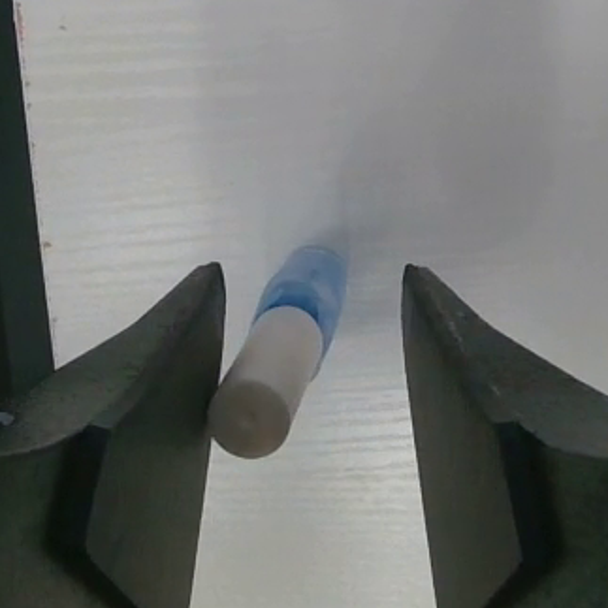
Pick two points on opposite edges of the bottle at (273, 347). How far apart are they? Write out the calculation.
Real span ~ 1.5 cm
Edges: (247, 335), (316, 368)
Span in the image = sqrt((316 - 247)**2 + (368 - 335)**2) = 76 px
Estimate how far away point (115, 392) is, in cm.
8.6
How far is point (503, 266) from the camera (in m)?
0.206
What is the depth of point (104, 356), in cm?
9.8
